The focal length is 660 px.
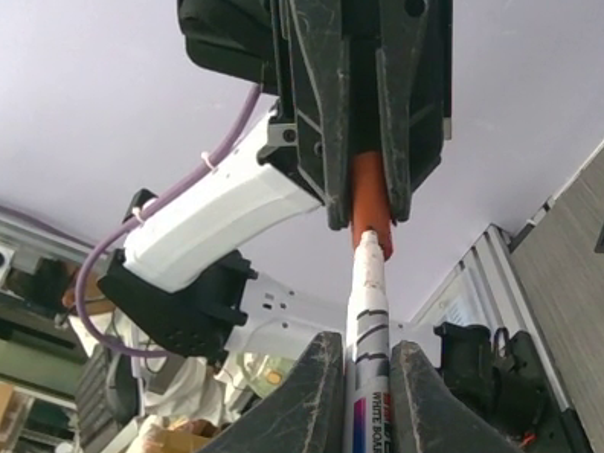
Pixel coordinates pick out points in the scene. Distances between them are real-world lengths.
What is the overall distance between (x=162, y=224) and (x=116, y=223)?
0.436 metres

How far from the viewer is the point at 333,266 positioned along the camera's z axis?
94.4 cm

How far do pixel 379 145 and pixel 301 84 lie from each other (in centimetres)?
5.4

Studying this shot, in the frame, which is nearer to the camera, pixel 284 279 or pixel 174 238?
pixel 174 238

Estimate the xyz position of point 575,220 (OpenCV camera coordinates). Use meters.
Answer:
(0.323, -0.008, 0.746)

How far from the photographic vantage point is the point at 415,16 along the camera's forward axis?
241 millimetres

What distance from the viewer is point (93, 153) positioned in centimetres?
86.0

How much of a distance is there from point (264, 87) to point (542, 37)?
507 millimetres

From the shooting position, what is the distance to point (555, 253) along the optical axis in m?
0.758

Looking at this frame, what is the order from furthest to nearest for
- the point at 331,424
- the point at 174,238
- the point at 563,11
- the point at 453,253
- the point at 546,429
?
the point at 453,253
the point at 563,11
the point at 546,429
the point at 174,238
the point at 331,424

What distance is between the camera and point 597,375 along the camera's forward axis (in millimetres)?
614

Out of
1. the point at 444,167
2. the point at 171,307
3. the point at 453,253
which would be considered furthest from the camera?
the point at 453,253

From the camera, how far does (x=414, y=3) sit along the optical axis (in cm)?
24.0

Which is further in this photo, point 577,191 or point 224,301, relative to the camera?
point 577,191

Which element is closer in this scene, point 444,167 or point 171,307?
point 171,307

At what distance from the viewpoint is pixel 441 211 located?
35.53 inches

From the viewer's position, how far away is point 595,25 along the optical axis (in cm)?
75.1

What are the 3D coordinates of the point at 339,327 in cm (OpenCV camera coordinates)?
(3.6, 9.3, 60.3)

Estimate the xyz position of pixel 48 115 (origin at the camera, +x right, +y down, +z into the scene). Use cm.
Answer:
(-29.8, -13.1, 83.4)

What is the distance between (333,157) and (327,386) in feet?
0.383

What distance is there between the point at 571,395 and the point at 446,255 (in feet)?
1.124

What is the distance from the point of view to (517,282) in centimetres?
80.6

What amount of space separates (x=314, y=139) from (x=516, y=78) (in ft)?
1.972
